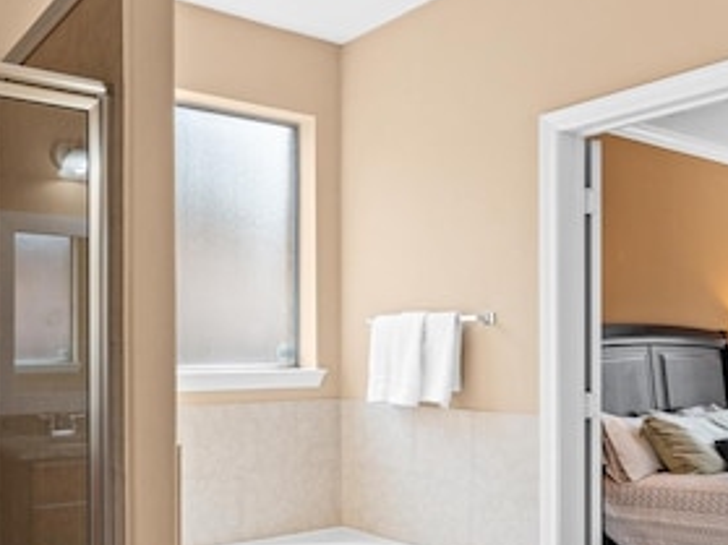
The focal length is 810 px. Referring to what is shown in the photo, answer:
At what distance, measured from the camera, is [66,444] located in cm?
192

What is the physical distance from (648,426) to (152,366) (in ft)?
10.7

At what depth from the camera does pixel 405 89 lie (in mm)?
3508

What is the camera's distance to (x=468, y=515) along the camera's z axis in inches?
123

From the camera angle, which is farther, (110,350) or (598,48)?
(598,48)

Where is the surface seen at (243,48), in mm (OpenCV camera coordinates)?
(-517, -926, 3450)

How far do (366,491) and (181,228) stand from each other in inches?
54.4

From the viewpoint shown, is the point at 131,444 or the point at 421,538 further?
the point at 421,538

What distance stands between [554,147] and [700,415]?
258cm

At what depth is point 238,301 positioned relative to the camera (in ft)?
11.4

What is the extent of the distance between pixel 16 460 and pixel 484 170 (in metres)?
1.98

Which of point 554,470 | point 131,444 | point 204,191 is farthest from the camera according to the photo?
point 204,191

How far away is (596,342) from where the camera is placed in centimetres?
301

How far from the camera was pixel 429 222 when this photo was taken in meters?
3.35

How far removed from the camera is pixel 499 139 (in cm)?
314

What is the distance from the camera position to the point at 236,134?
3511 millimetres

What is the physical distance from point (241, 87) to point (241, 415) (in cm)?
136

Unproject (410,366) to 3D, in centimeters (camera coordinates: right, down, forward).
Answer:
(17, 37, 320)

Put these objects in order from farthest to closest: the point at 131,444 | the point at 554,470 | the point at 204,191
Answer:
the point at 204,191, the point at 554,470, the point at 131,444

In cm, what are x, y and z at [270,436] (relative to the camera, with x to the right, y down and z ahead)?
(-40, 69, 336)

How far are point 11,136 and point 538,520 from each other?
2.12 m

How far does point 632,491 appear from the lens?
413 centimetres

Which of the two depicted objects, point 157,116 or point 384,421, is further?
point 384,421
